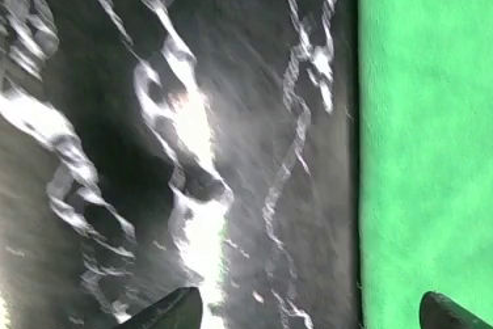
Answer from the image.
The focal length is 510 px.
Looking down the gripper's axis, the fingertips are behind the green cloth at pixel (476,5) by 7.1 inches.
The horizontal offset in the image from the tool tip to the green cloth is 3.3 inches right.
